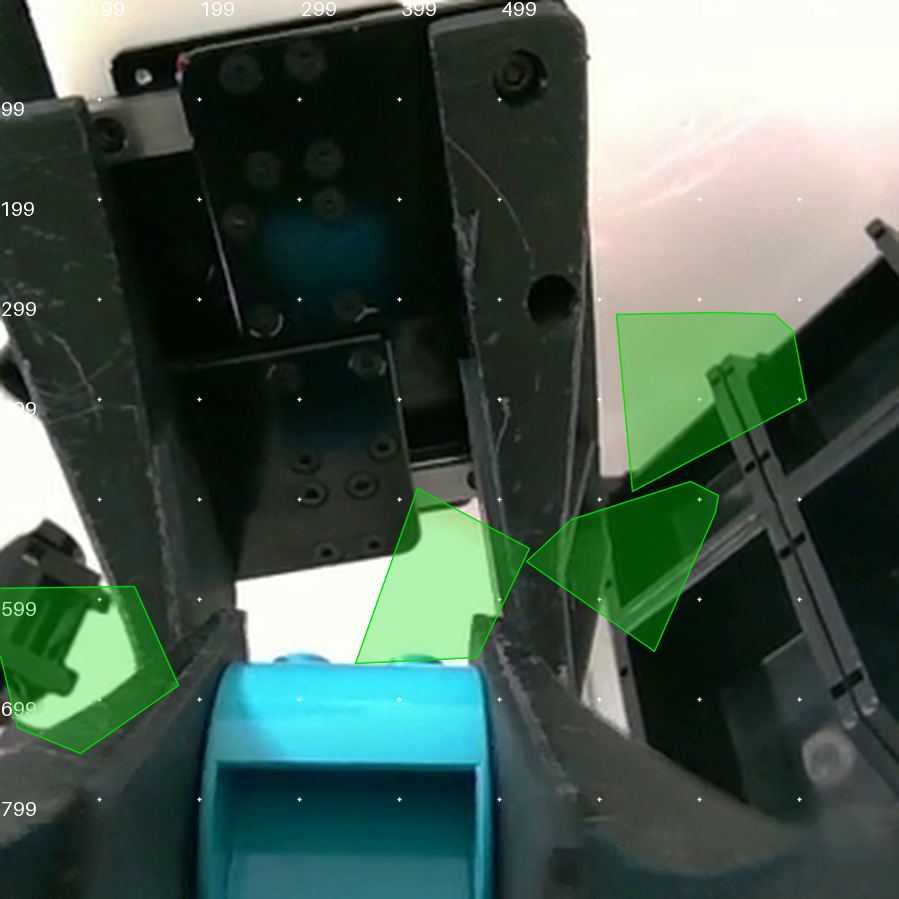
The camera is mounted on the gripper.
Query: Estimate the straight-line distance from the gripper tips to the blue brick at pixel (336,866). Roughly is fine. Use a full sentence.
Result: Measured at the fingertips, my distance to the blue brick at pixel (336,866) is 43 millimeters.
